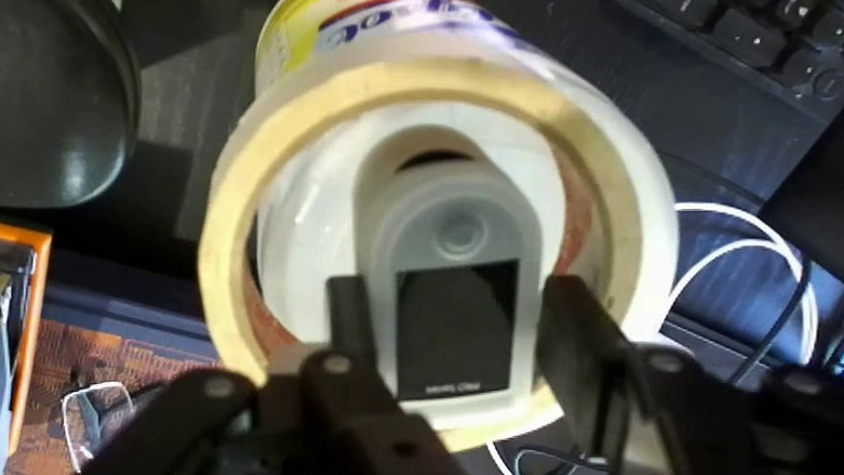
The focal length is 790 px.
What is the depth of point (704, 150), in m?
0.420
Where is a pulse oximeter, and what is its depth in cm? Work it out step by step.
Position in the image: (450, 297)
Endpoints: (367, 294), (544, 259)
Size in pixels = √((544 − 367)² + (294 − 259)²) = 180 px
Physical size ≈ 3.7 cm
Distance from the camera = focal length × physical size / size in pixels = 790 × 3.7 / 180 = 16.2 cm
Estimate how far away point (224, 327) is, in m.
0.176
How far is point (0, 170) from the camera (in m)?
0.223
